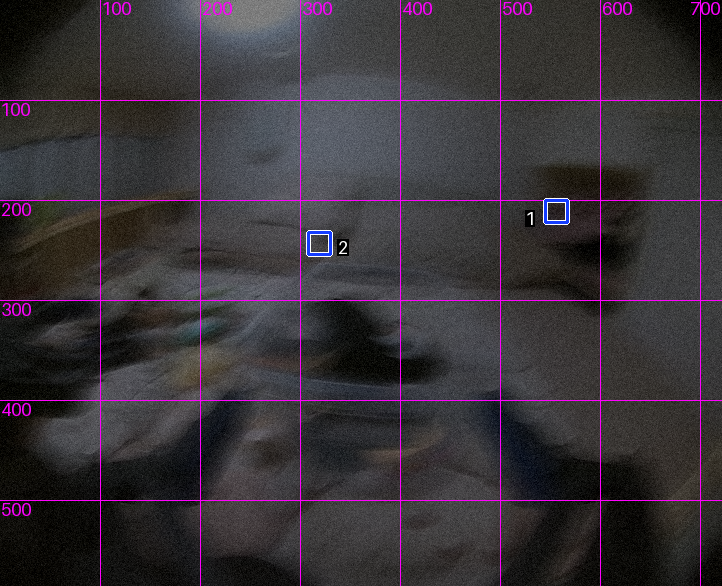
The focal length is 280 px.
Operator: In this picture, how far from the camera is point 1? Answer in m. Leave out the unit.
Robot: 1.096
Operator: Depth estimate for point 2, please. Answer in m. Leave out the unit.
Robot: 1.109
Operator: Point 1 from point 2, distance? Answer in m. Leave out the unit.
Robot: 1.175
